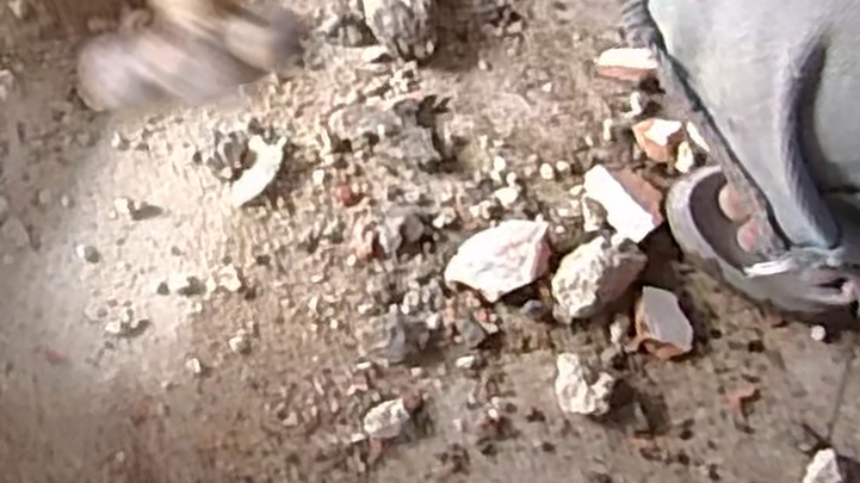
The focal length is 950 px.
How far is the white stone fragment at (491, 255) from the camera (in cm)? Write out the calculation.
Edge pixels: (444, 280), (548, 231)
True size: about 6.7 cm
Size in pixels = sqrt((548 - 444)^2 + (280 - 231)^2) = 115 px
Distance = focal length * true size / size in pixels = 950 * 6.7 / 115 = 55.3 cm
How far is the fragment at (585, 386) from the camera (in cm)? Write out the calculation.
Edge pixels: (575, 353), (575, 417)
True size: about 3.5 cm
Size in pixels = 417 - 353 = 64 px
Distance = focal length * true size / size in pixels = 950 * 3.5 / 64 = 52.0 cm
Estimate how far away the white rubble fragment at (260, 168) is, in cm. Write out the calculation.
Edge pixels: (266, 140), (238, 209)
True size: about 4.6 cm
Size in pixels = sqrt((266 - 238)^2 + (209 - 140)^2) = 74 px
Distance = focal length * true size / size in pixels = 950 * 4.6 / 74 = 59.1 cm
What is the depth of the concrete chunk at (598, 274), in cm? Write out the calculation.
Edge pixels: (627, 240), (564, 323)
True size: about 6.0 cm
Size in pixels = sqrt((627 - 564)^2 + (323 - 240)^2) = 104 px
Distance = focal length * true size / size in pixels = 950 * 6.0 / 104 = 54.8 cm
